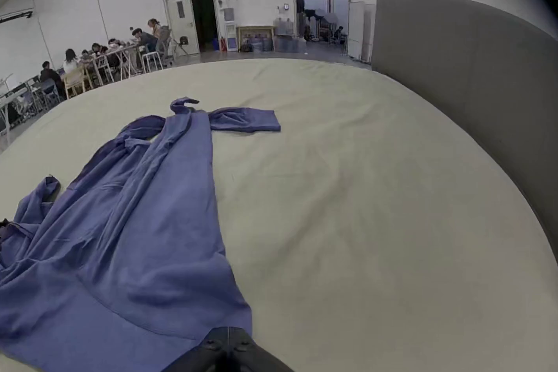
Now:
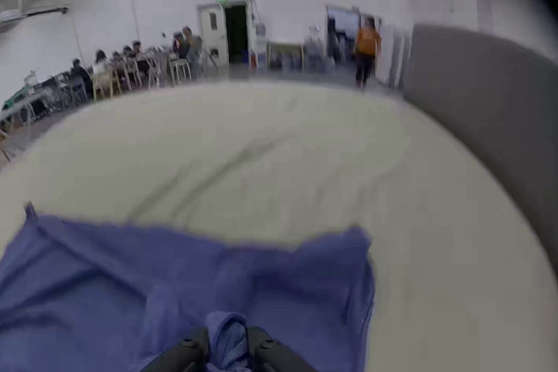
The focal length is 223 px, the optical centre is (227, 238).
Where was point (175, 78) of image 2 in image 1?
[147, 70]
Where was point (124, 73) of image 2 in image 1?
[95, 70]
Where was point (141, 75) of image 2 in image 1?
[112, 70]
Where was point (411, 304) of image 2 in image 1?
[383, 215]
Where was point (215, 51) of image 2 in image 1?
[184, 40]
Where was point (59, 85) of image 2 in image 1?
[31, 89]
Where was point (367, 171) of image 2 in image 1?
[331, 120]
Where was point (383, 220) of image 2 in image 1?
[347, 154]
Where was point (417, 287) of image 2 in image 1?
[386, 203]
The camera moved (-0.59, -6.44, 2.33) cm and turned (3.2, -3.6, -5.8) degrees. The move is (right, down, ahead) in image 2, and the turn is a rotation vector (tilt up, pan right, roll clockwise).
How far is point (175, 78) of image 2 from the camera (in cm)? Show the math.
In image 1: (147, 70)
Lens distortion: too large to triangulate
Depth by eye ≈ 418.0 cm
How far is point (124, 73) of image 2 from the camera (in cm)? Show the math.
In image 1: (95, 70)
Lens distortion: too large to triangulate
Depth by eye ≈ 399.9 cm
